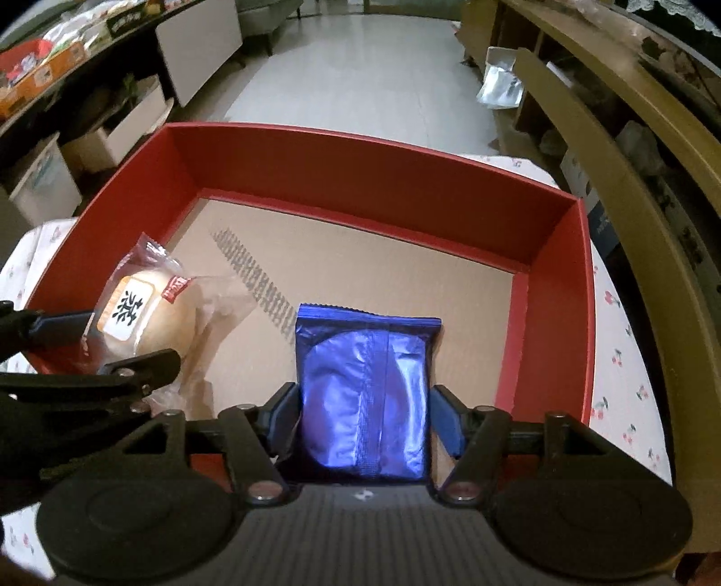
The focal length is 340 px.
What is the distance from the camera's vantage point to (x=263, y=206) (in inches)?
9.10

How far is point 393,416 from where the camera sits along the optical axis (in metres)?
0.152

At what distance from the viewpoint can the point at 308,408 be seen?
0.151 meters

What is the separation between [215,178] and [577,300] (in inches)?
9.99

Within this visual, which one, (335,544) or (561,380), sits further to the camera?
(561,380)

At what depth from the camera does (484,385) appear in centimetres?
17.3

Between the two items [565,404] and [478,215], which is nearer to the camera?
[565,404]

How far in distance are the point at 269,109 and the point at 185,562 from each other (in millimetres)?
1061

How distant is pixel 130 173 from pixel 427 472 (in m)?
0.257

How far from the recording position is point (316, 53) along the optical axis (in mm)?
1097

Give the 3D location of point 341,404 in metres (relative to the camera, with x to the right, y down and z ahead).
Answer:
(-0.010, 0.042, 0.153)

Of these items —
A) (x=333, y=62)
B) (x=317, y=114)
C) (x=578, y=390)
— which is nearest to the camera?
(x=578, y=390)

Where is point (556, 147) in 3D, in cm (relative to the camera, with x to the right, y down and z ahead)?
(35.9, -30.8, 49.4)

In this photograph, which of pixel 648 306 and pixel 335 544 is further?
pixel 648 306

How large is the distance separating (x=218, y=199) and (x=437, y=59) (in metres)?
1.320

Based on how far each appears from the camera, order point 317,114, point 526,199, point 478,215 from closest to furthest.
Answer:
point 526,199 → point 478,215 → point 317,114

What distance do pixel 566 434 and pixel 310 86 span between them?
3.820 ft

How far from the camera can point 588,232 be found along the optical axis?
136 millimetres

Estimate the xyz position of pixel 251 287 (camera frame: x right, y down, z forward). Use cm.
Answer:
(-7.0, -1.6, 20.2)

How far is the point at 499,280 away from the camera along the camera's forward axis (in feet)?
0.665

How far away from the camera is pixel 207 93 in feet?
3.027

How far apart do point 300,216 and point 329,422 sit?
146 millimetres

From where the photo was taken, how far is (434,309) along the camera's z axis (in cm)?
19.5
